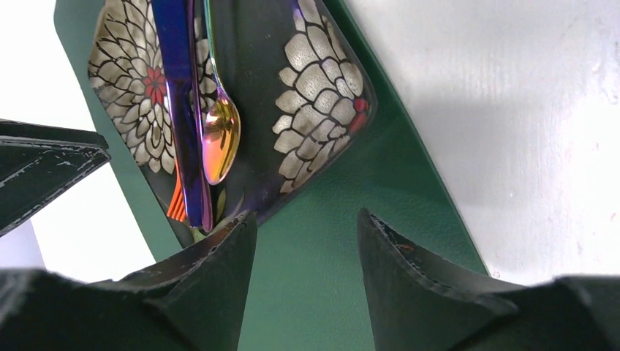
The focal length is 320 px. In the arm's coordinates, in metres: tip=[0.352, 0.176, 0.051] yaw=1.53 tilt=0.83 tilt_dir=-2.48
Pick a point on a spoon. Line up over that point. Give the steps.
Spoon: at (222, 122)
Going straight down, the gripper lands at: (346, 194)
Gap right in the image ≈ -0.073 m
Gap up in the image ≈ 0.038 m
Image right, in the arm's axes = (cos(yaw), sin(yaw)) = (cos(1.53), sin(1.53)) = (0.041, 0.999)
Image up, in the arm's axes = (-sin(yaw), cos(yaw)) = (-0.999, 0.041)
Move = gap right × image right + gap up × image up = -0.073 × (0.041, 0.999) + 0.038 × (-0.999, 0.041) = (-0.041, -0.071) m
Goal = tip + move = (0.352, 0.176) + (-0.041, -0.071) = (0.311, 0.105) m
Distance to move = √((-0.041)² + (-0.071)²) = 0.082 m
Lined up before the move (within 0.02 m)? 0.082 ≥ 0.02, so no
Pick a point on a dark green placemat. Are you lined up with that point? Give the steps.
Dark green placemat: at (306, 312)
Going straight down, the gripper lands at: (346, 194)
Gap right in the image ≈ -0.029 m
Gap up in the image ≈ -0.093 m
Image right, in the arm's axes = (cos(yaw), sin(yaw)) = (cos(1.53), sin(1.53)) = (0.041, 0.999)
Image up, in the arm's axes = (-sin(yaw), cos(yaw)) = (-0.999, 0.041)
Move = gap right × image right + gap up × image up = -0.029 × (0.041, 0.999) + (-0.093) × (-0.999, 0.041) = (0.092, -0.033) m
Goal = tip + move = (0.352, 0.176) + (0.092, -0.033) = (0.444, 0.143) m
Distance to move = √(0.092² + (-0.033)²) = 0.098 m
Lined up (within 0.02 m)? 0.098 ≥ 0.02, so no
